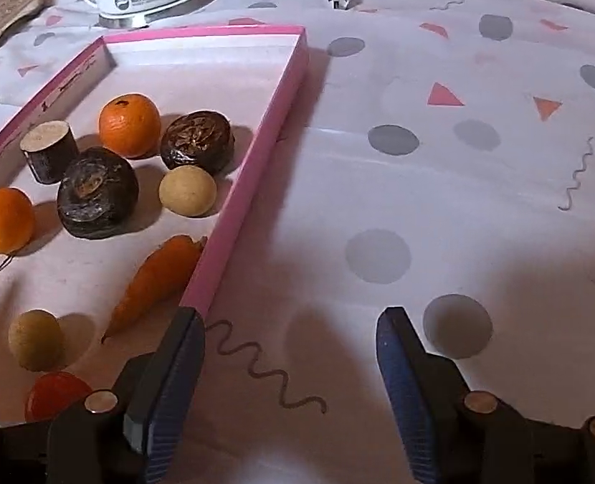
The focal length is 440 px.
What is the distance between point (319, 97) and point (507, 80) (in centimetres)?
14.8

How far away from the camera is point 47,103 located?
0.282 metres

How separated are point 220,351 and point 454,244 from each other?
11.8 centimetres

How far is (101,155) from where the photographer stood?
0.695 ft

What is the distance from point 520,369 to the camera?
159mm

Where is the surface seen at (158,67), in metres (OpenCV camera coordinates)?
(-0.114, -0.141, 0.327)

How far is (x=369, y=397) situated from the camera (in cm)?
15.9

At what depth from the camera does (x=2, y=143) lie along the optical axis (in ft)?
0.813

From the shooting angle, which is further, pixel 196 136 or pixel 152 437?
pixel 196 136

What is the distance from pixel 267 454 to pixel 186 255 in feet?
0.289

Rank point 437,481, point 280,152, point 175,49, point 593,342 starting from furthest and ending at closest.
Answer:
1. point 175,49
2. point 280,152
3. point 593,342
4. point 437,481

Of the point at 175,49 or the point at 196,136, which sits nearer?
the point at 196,136

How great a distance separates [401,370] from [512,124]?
0.742ft

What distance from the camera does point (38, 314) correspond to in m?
0.166

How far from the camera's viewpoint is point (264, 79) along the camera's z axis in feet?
0.968

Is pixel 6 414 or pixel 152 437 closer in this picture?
pixel 152 437

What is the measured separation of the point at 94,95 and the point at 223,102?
11.9 centimetres

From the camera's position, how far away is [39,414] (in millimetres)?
133

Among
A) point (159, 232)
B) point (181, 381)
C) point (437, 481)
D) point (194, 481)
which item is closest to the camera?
point (437, 481)

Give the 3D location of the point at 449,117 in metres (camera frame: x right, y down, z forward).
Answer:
(0.097, -0.078, 0.262)

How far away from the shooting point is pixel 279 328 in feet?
0.591

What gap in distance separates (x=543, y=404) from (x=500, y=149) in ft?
0.510

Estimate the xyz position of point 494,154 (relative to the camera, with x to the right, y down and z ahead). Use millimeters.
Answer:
(118, -50, 240)
